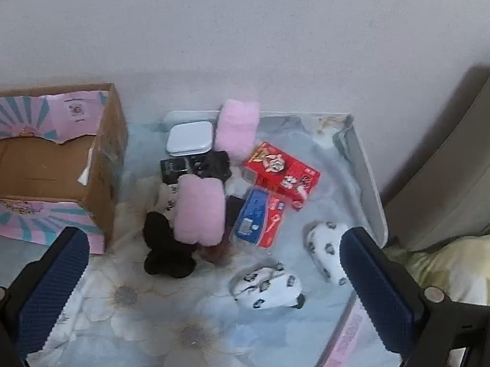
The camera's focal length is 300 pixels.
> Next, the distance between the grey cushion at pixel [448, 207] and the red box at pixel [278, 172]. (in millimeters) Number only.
316
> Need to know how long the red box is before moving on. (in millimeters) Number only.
84
